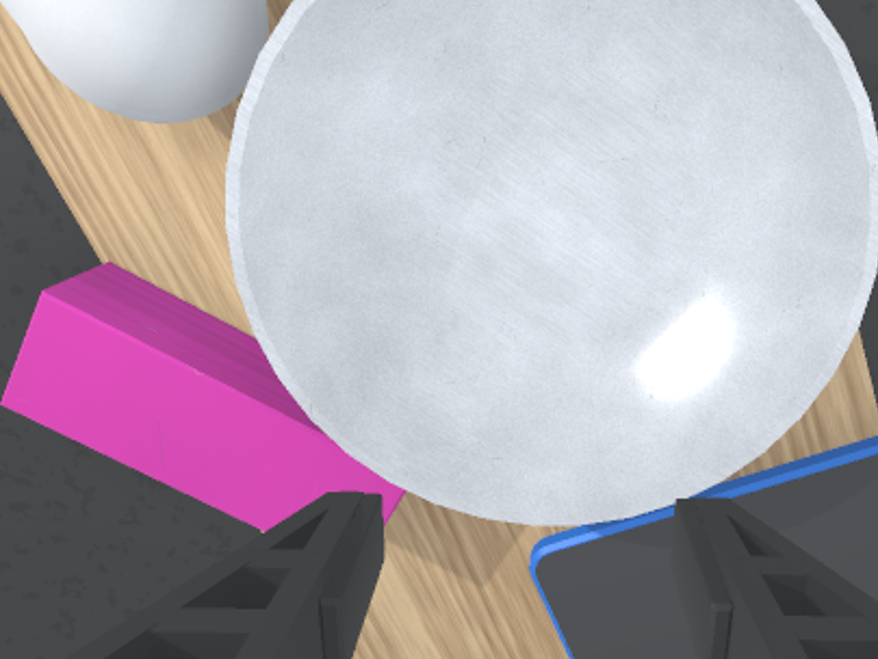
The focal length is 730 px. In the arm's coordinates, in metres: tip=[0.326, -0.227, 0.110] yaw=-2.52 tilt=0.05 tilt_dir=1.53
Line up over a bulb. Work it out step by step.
Bulb: at (135, 7)
Spot straight below the gripper: (545, 285)
Gap right in the picture ≈ -0.082 m
Gap up in the picture ≈ 0.068 m
Picture right, in the arm's axes = (cos(yaw), sin(yaw)) = (cos(-2.52), sin(-2.52)) = (-0.813, -0.582)
Picture up, in the arm's axes = (-sin(yaw), cos(yaw)) = (0.582, -0.813)
Move = gap right · picture right + gap up · picture up = -0.082 · (-0.813, -0.582) + 0.068 · (0.582, -0.813) = (0.106, -0.008) m
Target = tip + move = (0.326, -0.227) + (0.106, -0.008) = (0.432, -0.235) m
Length of the move = √(0.106² + (-0.008)²) = 0.106 m
Lined up already (within 0.02 m)? 0.106 ≥ 0.02, so no
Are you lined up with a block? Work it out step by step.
Block: at (176, 399)
Spot straight below the gripper: (545, 285)
Gap right in the picture ≈ -0.097 m
Gap up in the picture ≈ -0.027 m
Picture right, in the arm's axes = (cos(yaw), sin(yaw)) = (cos(-2.52), sin(-2.52)) = (-0.813, -0.582)
Picture up, in the arm's axes = (-sin(yaw), cos(yaw)) = (0.582, -0.813)
Move = gap right · picture right + gap up · picture up = -0.097 · (-0.813, -0.582) + (-0.027) · (0.582, -0.813) = (0.063, 0.078) m
Target = tip + move = (0.326, -0.227) + (0.063, 0.078) = (0.389, -0.149) m
Length of the move = √(0.063² + 0.078²) = 0.100 m
Lined up (within 0.02 m)? 0.100 ≥ 0.02, so no
